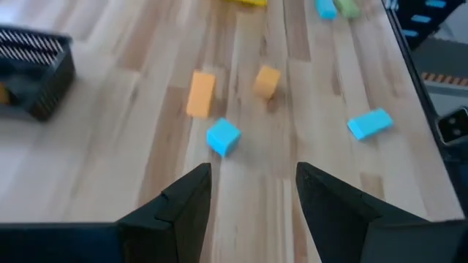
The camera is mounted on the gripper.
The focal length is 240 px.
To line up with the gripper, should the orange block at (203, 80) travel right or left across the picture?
right
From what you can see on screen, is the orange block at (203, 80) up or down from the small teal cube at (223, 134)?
up
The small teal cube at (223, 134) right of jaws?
no
